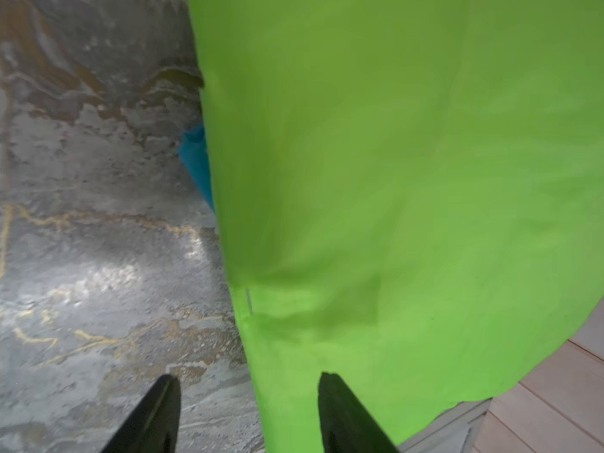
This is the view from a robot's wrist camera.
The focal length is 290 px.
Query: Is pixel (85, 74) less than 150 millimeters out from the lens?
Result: yep
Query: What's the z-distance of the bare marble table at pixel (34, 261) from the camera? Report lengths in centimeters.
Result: 9 centimeters.
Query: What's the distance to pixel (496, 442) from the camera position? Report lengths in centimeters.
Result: About 39 centimeters.
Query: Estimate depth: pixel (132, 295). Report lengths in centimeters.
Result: Estimated at 11 centimeters.
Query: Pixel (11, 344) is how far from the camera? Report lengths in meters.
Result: Depth: 0.10 meters.
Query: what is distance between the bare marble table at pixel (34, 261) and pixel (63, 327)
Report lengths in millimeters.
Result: I'd say 30 millimeters.
